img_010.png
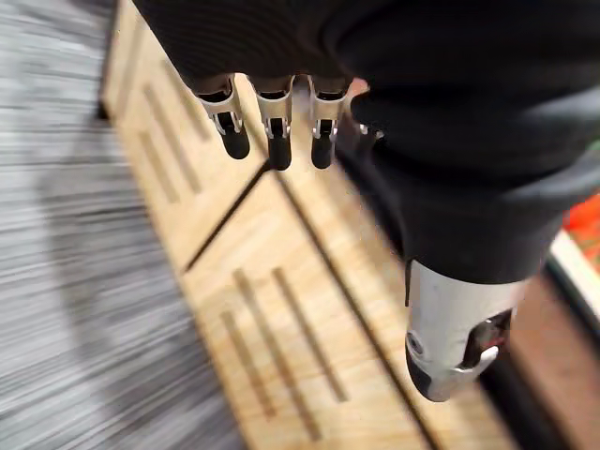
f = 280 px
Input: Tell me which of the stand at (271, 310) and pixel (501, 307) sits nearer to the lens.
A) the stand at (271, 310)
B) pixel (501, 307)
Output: B)
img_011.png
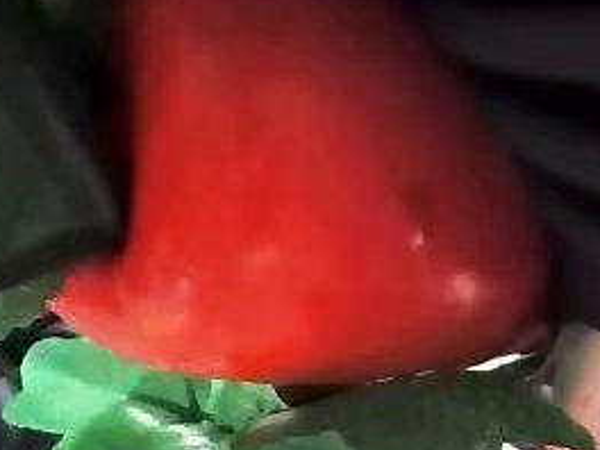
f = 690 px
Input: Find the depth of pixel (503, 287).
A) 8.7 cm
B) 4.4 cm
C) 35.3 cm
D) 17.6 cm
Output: A)
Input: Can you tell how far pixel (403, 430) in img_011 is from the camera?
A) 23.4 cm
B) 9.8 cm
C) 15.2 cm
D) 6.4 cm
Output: B)
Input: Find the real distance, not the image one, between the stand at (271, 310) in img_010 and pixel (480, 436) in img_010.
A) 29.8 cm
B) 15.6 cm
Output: A)
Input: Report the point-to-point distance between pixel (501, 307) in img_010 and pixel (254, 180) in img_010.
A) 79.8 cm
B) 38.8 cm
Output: B)
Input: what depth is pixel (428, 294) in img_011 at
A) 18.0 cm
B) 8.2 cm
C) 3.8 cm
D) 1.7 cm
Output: B)
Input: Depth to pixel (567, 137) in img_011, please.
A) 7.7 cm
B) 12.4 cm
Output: A)
